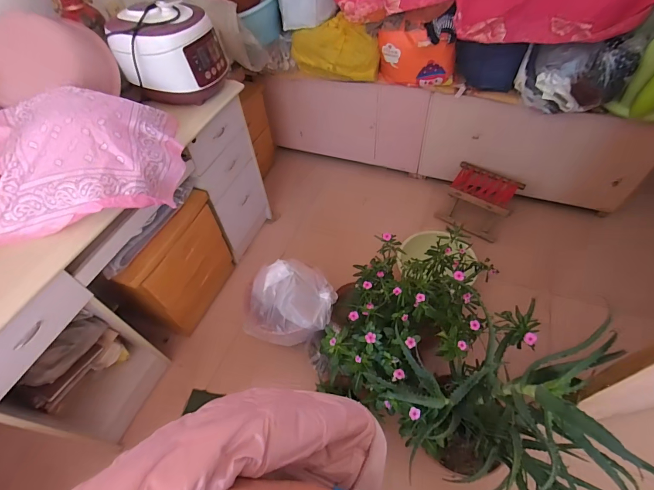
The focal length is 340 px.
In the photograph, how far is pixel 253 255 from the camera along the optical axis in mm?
1694

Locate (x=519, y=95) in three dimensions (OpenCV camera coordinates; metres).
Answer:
(0.792, -0.618, 1.410)

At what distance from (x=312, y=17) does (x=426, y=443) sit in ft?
5.383

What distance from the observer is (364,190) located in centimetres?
196.6

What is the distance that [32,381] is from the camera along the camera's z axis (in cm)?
94.2

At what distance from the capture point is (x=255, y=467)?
0.964 ft

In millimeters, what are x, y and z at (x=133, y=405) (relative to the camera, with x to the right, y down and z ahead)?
(-720, 597, 1270)

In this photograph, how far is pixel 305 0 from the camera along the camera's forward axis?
1.433 metres

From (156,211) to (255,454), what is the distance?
3.335 ft

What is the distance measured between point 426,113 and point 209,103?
0.985 metres

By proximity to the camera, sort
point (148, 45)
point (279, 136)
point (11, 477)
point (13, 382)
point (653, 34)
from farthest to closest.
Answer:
point (279, 136), point (11, 477), point (653, 34), point (148, 45), point (13, 382)

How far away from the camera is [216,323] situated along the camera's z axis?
1.469 metres

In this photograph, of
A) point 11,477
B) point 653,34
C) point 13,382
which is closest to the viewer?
point 13,382

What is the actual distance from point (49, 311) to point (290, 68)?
140.9 centimetres

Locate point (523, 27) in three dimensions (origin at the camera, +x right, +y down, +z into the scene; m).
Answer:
(0.697, -0.773, 1.214)

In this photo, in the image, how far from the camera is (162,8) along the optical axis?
1016 millimetres

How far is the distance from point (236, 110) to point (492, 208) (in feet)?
3.781

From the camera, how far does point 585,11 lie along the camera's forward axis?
1.099m

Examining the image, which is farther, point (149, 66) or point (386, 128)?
point (386, 128)

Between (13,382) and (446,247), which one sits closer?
(13,382)

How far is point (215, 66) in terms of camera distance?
1143mm

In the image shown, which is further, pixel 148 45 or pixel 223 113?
pixel 223 113

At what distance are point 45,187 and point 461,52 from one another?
5.158 ft
